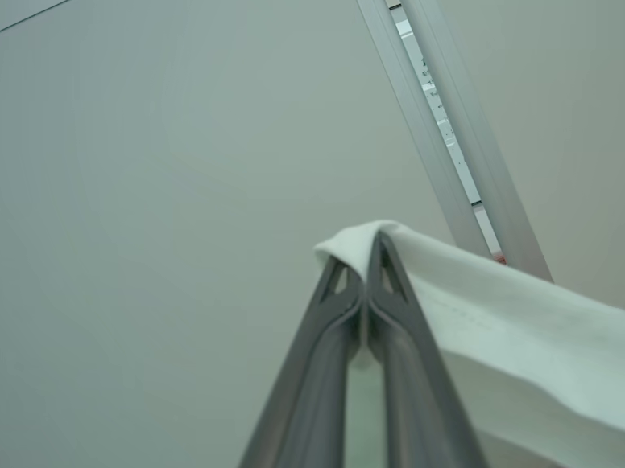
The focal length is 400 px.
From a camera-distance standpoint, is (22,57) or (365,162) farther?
(22,57)

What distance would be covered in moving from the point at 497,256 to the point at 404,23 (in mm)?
286

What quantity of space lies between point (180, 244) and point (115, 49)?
0.857 feet

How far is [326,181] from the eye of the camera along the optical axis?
44.6cm

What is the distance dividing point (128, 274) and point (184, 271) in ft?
0.222

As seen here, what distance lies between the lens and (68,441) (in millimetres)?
472

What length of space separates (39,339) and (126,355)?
4.42 inches

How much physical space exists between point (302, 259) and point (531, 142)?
284 mm

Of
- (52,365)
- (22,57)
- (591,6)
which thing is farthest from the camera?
(22,57)

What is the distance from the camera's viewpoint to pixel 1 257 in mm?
506

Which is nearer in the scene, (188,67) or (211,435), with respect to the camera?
(211,435)

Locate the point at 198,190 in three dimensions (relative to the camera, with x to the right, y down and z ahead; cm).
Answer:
(-13.1, -5.1, 47.1)

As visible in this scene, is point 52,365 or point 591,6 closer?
point 591,6

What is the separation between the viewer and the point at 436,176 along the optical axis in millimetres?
427

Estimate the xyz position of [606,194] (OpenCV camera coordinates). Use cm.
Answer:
(31.6, -4.3, 39.1)

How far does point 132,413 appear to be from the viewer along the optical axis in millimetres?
462

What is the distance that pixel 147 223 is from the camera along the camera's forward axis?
47.8cm

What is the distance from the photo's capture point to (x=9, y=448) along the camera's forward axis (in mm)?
484

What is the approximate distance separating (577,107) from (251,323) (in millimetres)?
434

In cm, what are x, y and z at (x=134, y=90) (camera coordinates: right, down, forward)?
(-21.6, -17.6, 49.2)

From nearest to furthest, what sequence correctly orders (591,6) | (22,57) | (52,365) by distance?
(591,6) → (52,365) → (22,57)

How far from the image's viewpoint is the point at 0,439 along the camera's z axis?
486 millimetres

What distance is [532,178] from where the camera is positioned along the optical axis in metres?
0.407
